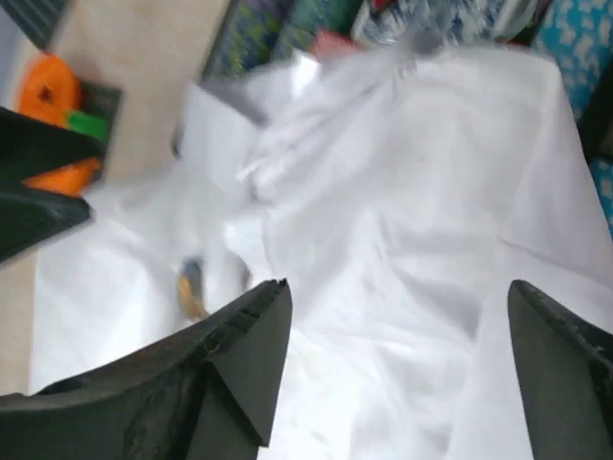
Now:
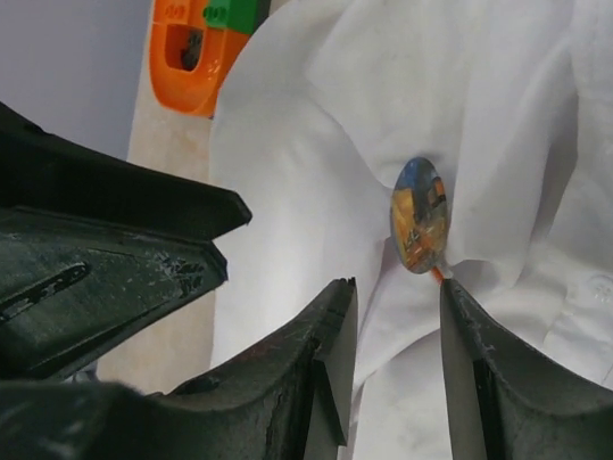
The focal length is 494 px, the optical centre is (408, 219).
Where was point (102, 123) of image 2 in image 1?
out of view
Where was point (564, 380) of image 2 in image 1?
on the gripper
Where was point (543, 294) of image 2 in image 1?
hidden
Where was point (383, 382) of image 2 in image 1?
hidden
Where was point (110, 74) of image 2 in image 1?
out of view
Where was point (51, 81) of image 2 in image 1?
out of view
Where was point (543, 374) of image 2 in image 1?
on the gripper
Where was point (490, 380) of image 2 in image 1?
on the gripper
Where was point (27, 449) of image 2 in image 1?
on the gripper
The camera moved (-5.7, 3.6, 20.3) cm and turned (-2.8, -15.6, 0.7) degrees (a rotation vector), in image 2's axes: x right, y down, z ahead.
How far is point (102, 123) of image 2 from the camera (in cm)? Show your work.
In image 1: out of view, so can't triangulate
Estimated depth ≈ 53.7 cm
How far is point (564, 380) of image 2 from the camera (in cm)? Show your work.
In image 1: it moves with the camera, so can't triangulate
Estimated depth ≈ 7.5 cm
